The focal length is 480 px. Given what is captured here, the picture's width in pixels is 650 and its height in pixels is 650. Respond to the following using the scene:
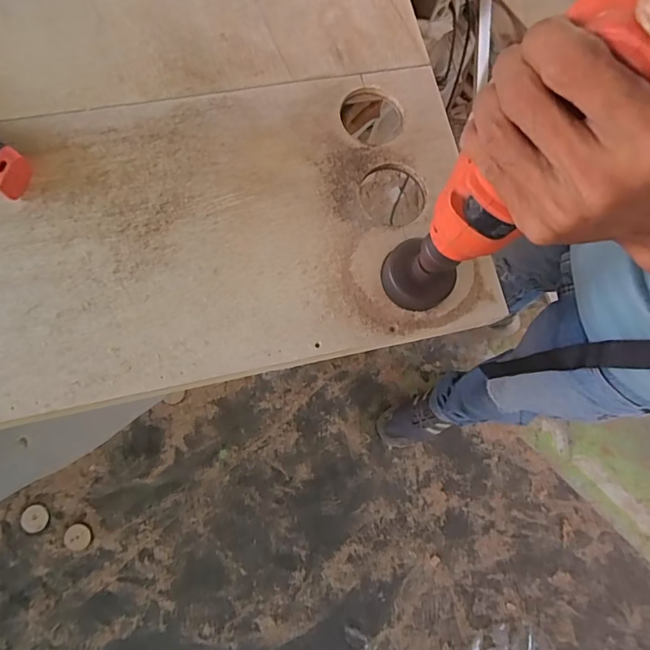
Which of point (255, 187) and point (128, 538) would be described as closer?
point (255, 187)

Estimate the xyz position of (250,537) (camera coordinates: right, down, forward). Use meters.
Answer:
(-0.168, 0.483, 1.081)

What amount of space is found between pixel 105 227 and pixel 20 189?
0.243 ft

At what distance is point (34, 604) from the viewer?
100.2cm

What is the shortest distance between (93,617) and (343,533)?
1.821 feet

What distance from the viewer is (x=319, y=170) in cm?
44.7

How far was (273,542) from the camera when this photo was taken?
1080 mm

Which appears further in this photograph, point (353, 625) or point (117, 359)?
point (353, 625)

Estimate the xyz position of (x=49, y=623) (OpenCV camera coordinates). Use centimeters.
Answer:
(-57.1, 62.1, 99.0)

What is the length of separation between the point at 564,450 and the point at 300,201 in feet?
3.56

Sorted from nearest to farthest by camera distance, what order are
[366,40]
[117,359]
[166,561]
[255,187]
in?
[117,359], [255,187], [366,40], [166,561]

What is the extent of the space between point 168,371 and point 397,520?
2.974 feet

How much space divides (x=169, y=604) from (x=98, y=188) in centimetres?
95.6

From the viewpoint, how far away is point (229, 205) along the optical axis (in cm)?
43.1

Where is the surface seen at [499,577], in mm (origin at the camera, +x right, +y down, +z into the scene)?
(408, 590, 1116)

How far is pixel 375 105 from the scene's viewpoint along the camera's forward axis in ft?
1.54

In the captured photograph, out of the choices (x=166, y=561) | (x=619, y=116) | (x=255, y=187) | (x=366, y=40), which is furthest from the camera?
(x=166, y=561)

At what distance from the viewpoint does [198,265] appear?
414mm

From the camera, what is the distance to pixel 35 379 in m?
0.38

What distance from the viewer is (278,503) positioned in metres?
1.11

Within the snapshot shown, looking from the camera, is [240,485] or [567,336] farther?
[240,485]

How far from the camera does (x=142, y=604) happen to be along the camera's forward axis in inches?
40.09

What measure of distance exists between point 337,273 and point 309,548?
861 mm
